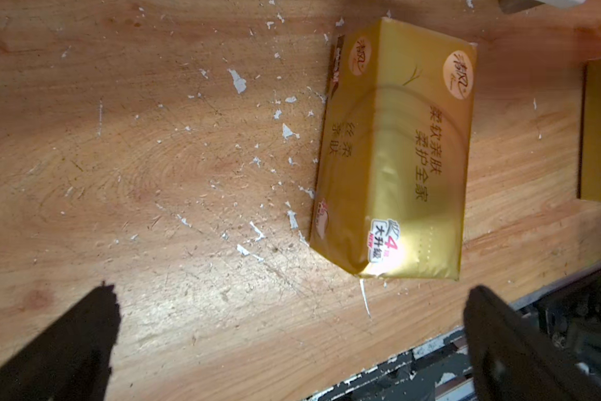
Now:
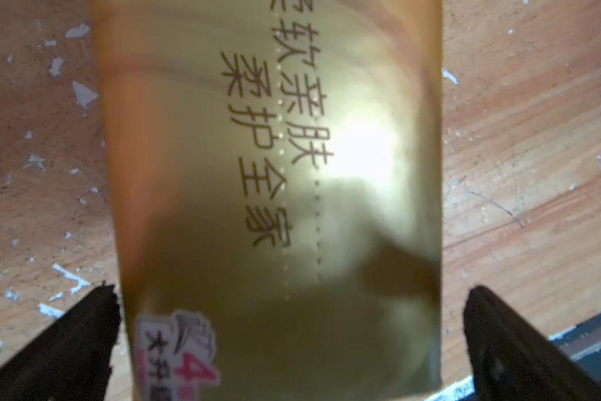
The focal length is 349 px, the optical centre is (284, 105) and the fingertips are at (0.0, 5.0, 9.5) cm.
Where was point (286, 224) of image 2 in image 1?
[426, 193]
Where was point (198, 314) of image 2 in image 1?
[396, 221]
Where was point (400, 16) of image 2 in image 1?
[461, 130]
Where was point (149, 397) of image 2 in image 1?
[372, 253]
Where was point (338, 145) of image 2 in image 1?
[443, 169]
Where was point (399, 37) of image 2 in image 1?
[461, 136]
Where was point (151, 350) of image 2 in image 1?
[377, 233]
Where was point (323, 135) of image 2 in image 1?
[439, 164]
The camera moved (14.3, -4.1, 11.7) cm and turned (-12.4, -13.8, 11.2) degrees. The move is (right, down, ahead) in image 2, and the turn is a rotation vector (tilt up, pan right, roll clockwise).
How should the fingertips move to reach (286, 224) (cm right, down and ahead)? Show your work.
Match in image 1: (426, 193)
Lens distortion: small
Without the rotation = (426, 193) rotated by (12.4, 13.8, -11.2) degrees = (541, 81)
Parallax in x = 541 - 286 = 255 px
Pixels from centre = 541 - 284 = 257 px
Depth = (focal length · move right - pixels from centre · move ahead) / parallax = (349 · 14.3 - 257 · 11.7) / 255 = (4990.7 - 3006.9) / 255 = 1983.8 / 255 = 7.8 cm
Right of the camera ≈ 0.0 cm
Down from the camera ≈ 2.5 cm
Offset = (right, down, depth) - fingertips = (0.0, 2.5, 7.8) - (0.0, 5.0, 9.5) = (0.0, -2.5, -1.7) cm
Between the fingers? no
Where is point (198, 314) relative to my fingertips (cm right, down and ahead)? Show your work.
Match in image 1: (396, 221)
Lens distortion: small
Without the rotation = (396, 221) rotated by (12.4, 13.8, -11.2) degrees = (506, 117)
Parallax in x = 506 - 198 = 308 px
Pixels from centre = 506 - 284 = 222 px
Depth = (focal length · move right - pixels from centre · move ahead) / parallax = (349 · 14.3 - 222 · 11.7) / 308 = (4990.7 - 2597.4) / 308 = 2393.3 / 308 = 7.8 cm
Right of the camera ≈ -1.9 cm
Down from the camera ≈ 4.4 cm
Offset = (right, down, depth) - fingertips = (-1.9, 4.4, 7.8) - (0.0, 5.0, 9.5) = (-1.9, -0.6, -1.7) cm
Between the fingers? maybe
